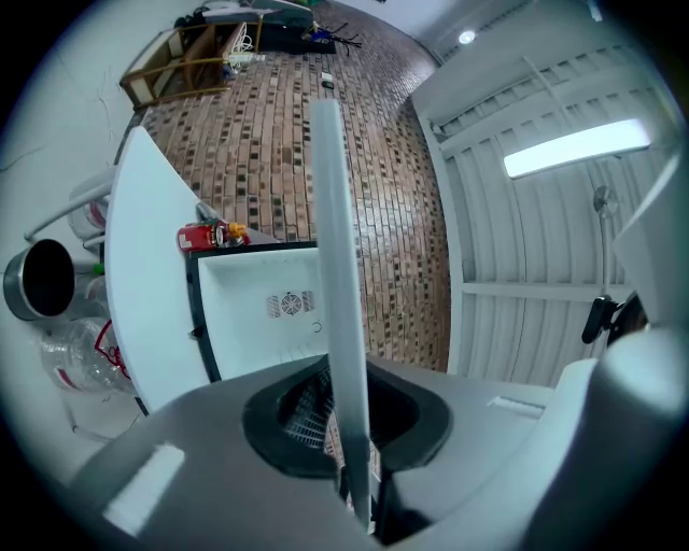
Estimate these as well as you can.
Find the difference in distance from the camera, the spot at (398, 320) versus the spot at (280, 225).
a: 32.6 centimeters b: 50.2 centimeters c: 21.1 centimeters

a

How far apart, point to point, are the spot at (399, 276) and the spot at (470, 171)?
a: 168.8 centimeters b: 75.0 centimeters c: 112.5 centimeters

a

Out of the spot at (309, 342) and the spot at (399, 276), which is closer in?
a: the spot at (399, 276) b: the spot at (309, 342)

b

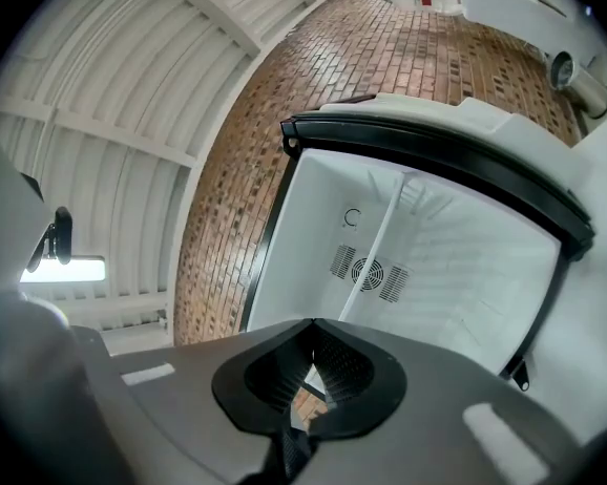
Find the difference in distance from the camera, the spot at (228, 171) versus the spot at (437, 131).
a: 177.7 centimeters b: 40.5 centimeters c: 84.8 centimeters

c

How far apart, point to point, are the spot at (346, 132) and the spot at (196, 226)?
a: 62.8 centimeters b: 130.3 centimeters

b

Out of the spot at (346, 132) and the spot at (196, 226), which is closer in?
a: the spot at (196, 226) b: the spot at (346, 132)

b

